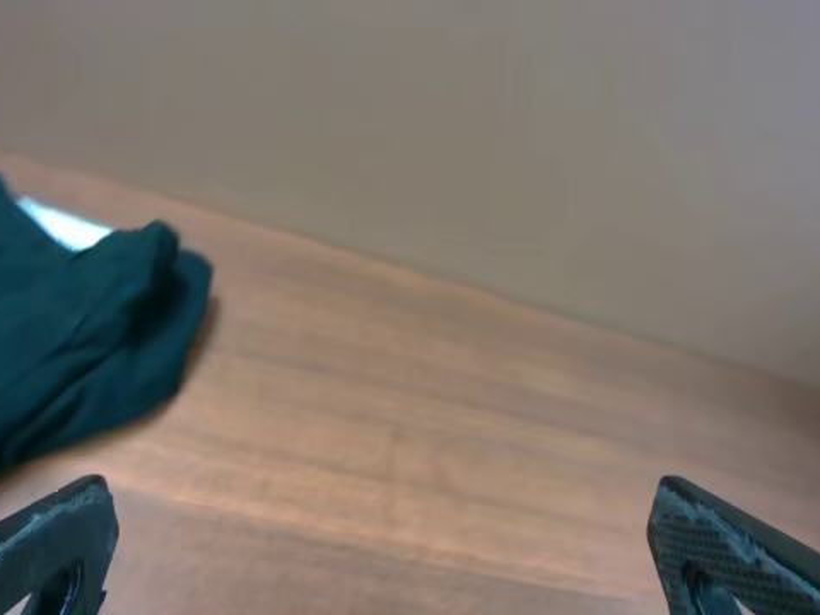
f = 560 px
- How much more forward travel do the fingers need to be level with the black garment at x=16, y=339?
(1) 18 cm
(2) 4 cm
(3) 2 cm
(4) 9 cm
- (1) 18 cm
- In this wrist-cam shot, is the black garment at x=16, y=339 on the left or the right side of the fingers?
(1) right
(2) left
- (2) left
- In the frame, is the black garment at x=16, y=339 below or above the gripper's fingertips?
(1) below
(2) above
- (2) above
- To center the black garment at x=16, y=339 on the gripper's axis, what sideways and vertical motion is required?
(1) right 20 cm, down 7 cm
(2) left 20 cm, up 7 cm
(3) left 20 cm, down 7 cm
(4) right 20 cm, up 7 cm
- (3) left 20 cm, down 7 cm
